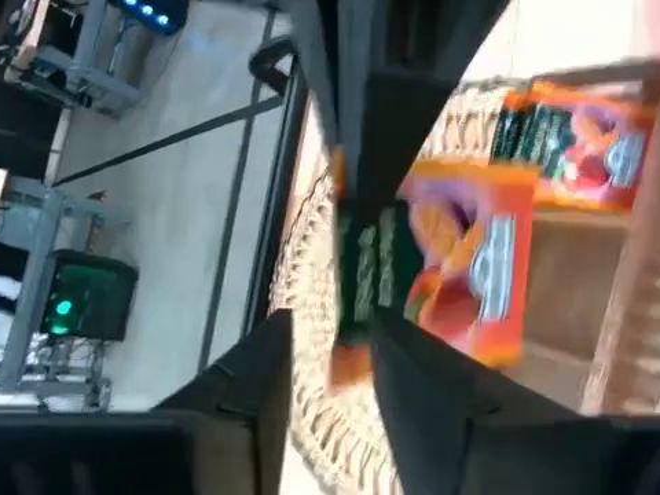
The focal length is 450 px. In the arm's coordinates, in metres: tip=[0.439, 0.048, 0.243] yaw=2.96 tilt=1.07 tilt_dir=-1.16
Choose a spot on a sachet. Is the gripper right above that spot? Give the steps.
Sachet: at (455, 261)
Going straight down, the gripper lands at: (604, 413)
Gap right in the picture ≈ 0.018 m, after correcting for the viewing angle (in raw pixels, the point is left of the landing spot)
Gap up in the picture ≈ 0.023 m
Picture right, in the arm's axes = (cos(yaw), sin(yaw)) = (cos(2.96), sin(2.96)) = (-0.984, 0.181)
Picture up, in the arm's axes = (-sin(yaw), cos(yaw)) = (-0.181, -0.984)
Move = gap right * picture right + gap up * picture up = 0.018 * (-0.984, 0.181) + 0.023 * (-0.181, -0.984) = (-0.022, -0.019) m
Goal = tip + move = (0.439, 0.048) + (-0.022, -0.019) = (0.417, 0.029) m
Distance to move = sqrt((-0.022)^2 + (-0.019)^2) = 0.029 m
Lined up (within 0.02 m)? 0.029 >= 0.02, so no
